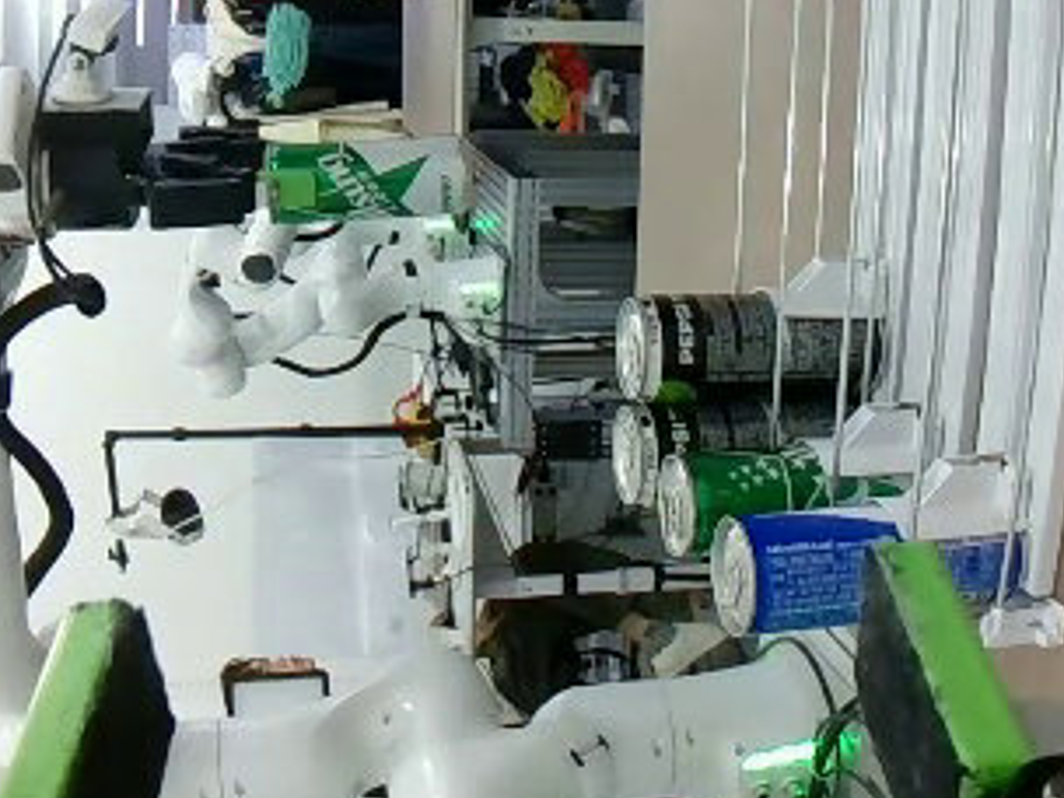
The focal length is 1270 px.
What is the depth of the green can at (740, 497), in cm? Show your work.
Physical span ≈ 10.9 cm
Endpoints: (654, 510), (873, 479)
Apparent span = √((873 − 654)² + (510 − 479)²) = 221 px
Distance = focal length × physical span / apparent span = 1270 × 10.9 / 221 = 62.6 cm
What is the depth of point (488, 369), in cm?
297.8
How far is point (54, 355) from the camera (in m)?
4.107
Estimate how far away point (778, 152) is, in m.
0.845
